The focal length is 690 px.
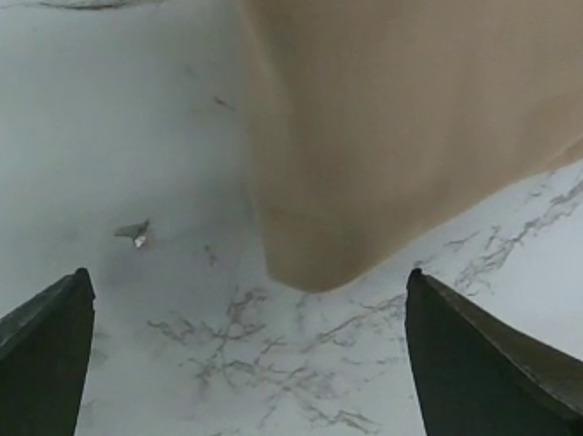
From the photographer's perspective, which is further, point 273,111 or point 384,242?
point 384,242

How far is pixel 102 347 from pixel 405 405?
0.324 feet

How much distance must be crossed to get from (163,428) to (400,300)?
7.4cm

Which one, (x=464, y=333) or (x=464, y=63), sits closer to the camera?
(x=464, y=333)

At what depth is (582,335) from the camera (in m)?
0.236

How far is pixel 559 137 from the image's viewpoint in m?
0.196

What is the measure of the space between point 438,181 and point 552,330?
0.079 meters

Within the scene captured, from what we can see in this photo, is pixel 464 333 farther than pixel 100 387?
No

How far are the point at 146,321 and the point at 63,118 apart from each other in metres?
0.055

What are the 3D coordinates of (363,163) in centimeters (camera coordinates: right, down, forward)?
(1.8, -1.4, 17.3)

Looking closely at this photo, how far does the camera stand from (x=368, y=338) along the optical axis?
0.198 m

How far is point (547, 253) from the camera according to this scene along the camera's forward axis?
213mm

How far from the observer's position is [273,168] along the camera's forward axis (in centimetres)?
16.4

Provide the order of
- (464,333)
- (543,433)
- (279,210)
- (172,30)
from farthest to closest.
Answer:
(279,210)
(172,30)
(464,333)
(543,433)

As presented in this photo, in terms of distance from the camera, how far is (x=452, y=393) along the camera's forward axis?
0.393ft

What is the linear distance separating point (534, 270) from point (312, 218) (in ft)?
0.271

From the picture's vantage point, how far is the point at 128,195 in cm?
15.3

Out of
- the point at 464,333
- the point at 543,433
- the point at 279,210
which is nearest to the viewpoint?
the point at 543,433

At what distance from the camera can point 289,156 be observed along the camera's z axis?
0.541ft

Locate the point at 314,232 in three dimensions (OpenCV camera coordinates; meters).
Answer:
(0.006, 0.003, 0.174)

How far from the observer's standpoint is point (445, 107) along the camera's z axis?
0.574 ft

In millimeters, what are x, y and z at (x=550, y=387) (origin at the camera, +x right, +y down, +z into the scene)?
(33, 22, 89)

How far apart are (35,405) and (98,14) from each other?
0.076 m
